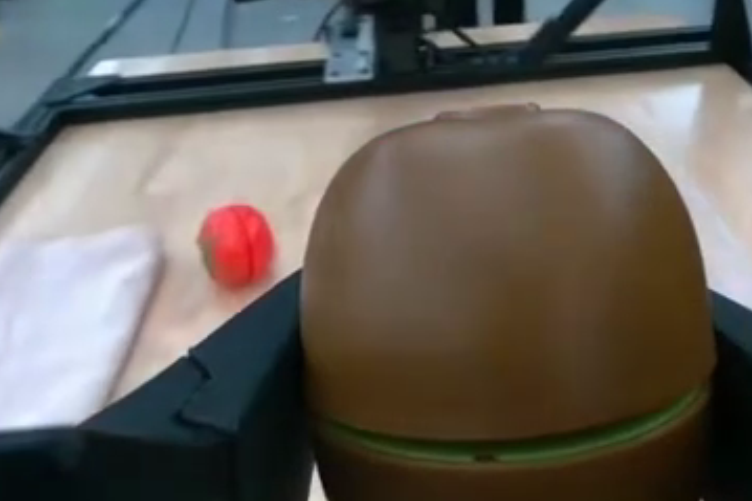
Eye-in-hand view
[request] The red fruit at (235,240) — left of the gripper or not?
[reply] Yes.
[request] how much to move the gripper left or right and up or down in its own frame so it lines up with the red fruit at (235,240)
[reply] Left 15.2 cm / down 12.7 cm.
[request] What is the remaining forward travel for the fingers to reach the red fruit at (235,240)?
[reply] 31.6 cm.
